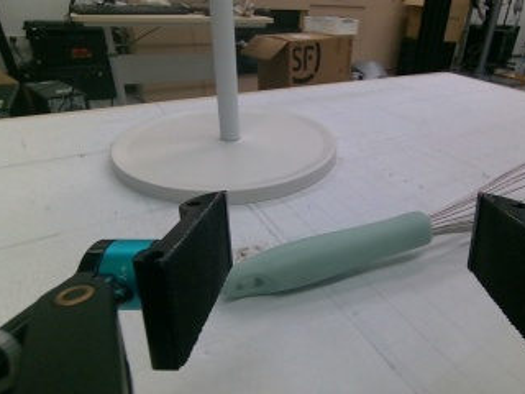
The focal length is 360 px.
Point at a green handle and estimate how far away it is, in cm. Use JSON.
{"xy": [307, 260], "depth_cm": 19.6}
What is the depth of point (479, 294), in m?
0.206
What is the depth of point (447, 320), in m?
0.188
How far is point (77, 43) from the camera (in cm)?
224.5
